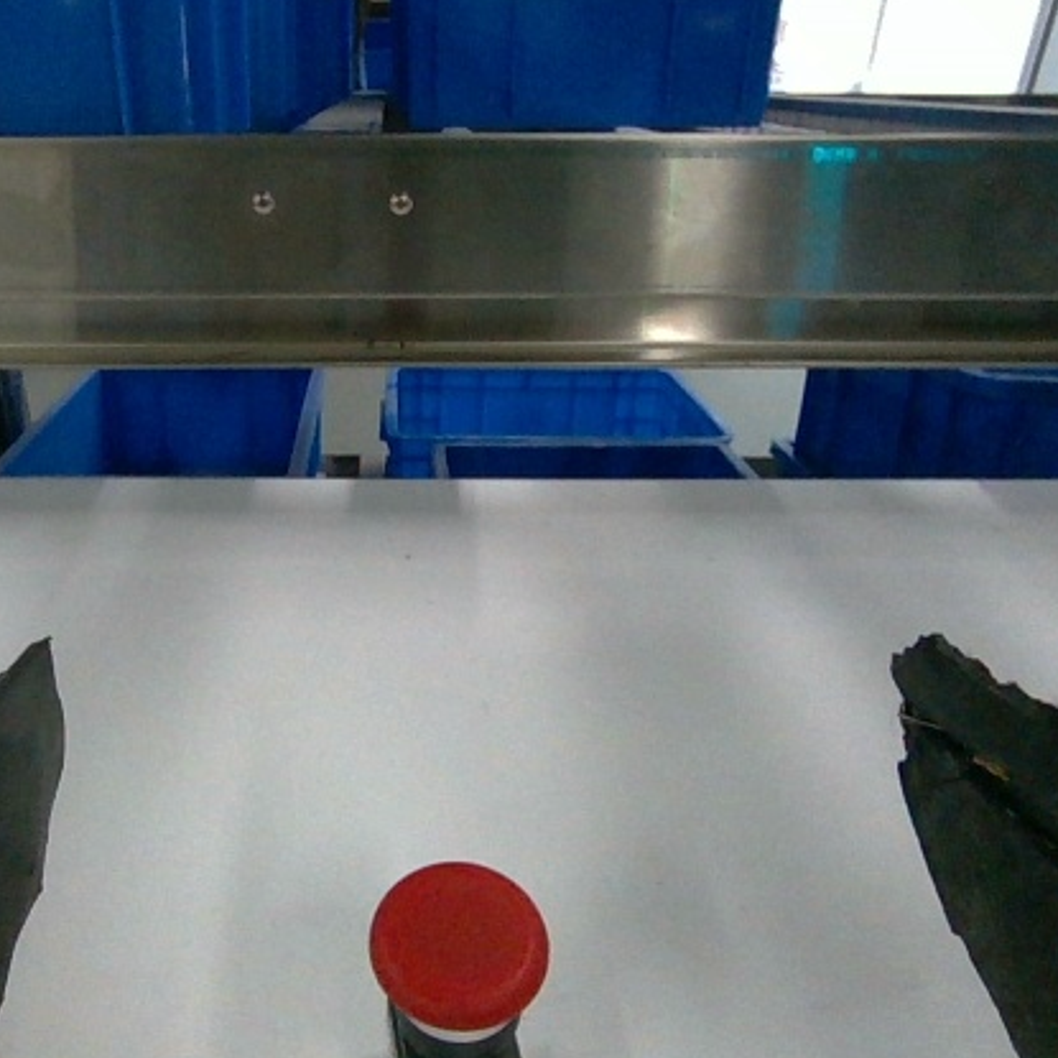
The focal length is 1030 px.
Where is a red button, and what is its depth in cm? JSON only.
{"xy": [462, 964], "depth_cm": 20.7}
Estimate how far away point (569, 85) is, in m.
0.90
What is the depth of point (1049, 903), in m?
0.08
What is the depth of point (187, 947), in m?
0.30
